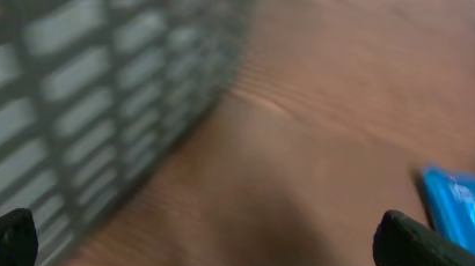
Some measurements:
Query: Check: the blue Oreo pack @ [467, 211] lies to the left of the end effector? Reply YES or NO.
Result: NO
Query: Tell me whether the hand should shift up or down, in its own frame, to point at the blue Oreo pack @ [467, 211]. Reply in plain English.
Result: In gripper coordinates, the vertical direction toward the blue Oreo pack @ [467, 211] is down.
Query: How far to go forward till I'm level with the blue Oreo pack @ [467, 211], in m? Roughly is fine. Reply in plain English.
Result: Projected onto the approach axis, the distance from the fingertips to the blue Oreo pack @ [467, 211] comes to 0.13m.
